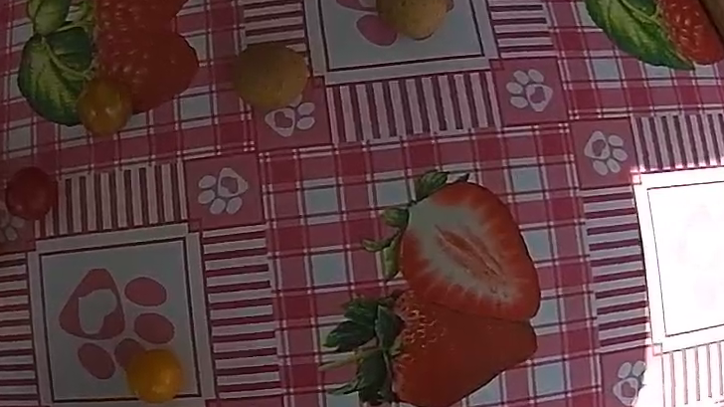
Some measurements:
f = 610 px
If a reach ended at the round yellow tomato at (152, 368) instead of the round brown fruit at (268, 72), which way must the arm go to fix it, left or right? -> Right.
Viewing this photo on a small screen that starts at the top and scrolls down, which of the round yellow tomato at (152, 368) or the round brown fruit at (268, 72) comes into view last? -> The round yellow tomato.
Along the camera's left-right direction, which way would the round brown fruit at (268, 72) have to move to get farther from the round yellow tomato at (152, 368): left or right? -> Right.
